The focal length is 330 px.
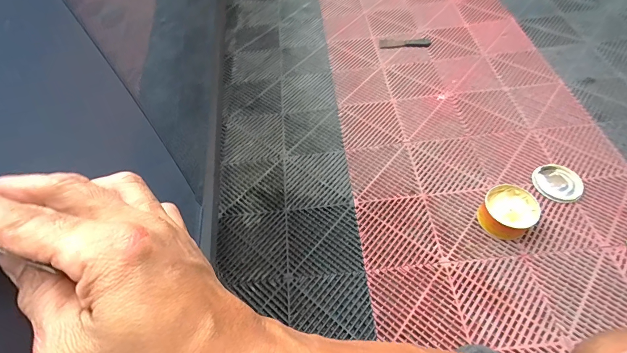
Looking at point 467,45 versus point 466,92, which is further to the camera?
point 467,45

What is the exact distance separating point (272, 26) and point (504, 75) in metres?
1.085

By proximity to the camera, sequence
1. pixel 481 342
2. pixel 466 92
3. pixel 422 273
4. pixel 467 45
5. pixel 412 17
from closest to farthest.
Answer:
1. pixel 481 342
2. pixel 422 273
3. pixel 466 92
4. pixel 467 45
5. pixel 412 17

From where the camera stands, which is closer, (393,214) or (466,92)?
(393,214)

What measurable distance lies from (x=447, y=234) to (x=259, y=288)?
1.700 feet

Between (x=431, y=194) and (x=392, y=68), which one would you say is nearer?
(x=431, y=194)

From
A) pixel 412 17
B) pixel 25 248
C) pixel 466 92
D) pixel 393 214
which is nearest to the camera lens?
pixel 25 248

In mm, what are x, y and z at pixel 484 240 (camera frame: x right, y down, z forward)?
(451, 168, 867)

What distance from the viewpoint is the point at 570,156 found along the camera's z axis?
1.014 m

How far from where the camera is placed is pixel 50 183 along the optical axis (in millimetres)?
162

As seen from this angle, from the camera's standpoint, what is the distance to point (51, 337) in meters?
0.132

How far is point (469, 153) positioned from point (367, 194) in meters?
0.359

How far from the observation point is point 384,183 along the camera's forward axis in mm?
1003

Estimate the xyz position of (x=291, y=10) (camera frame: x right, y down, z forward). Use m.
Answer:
(-0.114, -0.872, 1.726)

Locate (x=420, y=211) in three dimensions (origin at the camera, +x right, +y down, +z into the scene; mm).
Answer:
(305, 98, 933)

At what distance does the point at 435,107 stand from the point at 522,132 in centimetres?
28.6

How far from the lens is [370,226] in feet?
3.004

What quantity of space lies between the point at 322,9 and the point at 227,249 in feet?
4.386

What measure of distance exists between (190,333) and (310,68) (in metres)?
1.332

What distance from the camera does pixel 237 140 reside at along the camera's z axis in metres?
1.160

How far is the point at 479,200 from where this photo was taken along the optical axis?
93.5 centimetres

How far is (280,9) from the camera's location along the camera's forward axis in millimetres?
1742

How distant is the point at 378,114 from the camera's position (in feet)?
3.874
